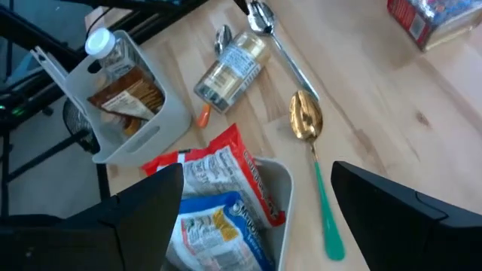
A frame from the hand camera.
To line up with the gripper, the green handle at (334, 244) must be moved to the left in this image.
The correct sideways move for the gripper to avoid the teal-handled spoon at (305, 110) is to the left.
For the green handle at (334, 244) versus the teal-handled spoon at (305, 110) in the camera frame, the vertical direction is down.
